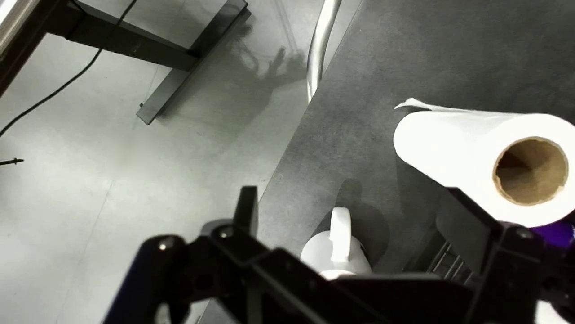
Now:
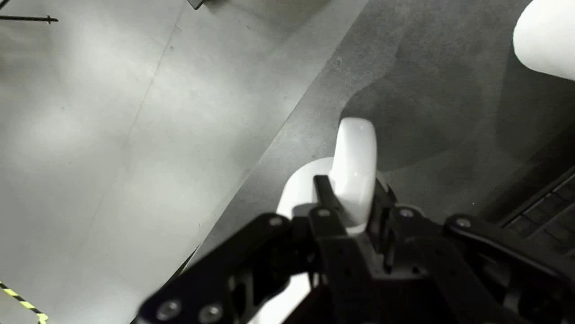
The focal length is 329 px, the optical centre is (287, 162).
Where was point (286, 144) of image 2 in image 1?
hidden
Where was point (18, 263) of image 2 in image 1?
out of view
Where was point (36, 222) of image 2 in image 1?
out of view
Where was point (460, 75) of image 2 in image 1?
[368, 175]
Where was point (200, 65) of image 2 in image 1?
[156, 172]
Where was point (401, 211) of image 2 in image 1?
on the gripper
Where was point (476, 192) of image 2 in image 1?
[403, 258]
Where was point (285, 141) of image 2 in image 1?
hidden
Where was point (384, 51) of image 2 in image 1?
[312, 166]
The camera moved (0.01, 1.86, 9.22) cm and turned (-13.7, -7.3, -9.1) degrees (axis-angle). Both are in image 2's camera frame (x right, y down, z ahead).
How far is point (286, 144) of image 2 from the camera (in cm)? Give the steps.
Same point in image 1: hidden, so can't triangulate
Depth by eye ~ 36.1 cm
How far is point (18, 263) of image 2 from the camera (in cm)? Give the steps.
Same point in image 1: out of view, so can't triangulate
Depth by eye ~ 200.9 cm
